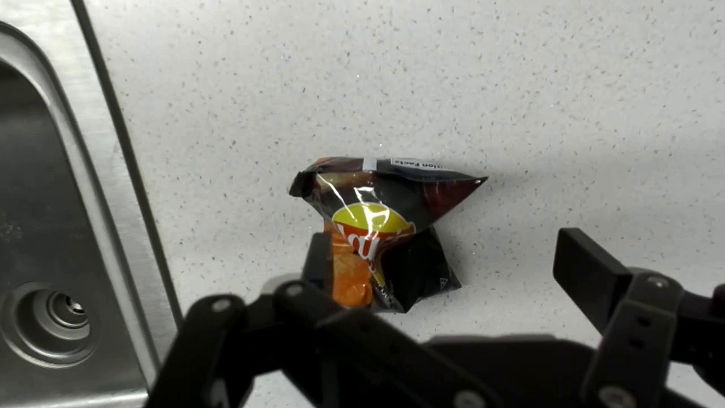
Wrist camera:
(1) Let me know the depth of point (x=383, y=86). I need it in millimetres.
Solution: 296 millimetres.
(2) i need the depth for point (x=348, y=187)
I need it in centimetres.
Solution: 25 centimetres.
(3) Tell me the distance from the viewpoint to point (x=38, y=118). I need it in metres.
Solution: 0.42 metres.
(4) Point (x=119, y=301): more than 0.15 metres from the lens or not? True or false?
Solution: True.
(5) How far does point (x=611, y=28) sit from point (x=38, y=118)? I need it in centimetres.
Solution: 52 centimetres.
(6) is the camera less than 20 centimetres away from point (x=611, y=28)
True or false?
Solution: False.
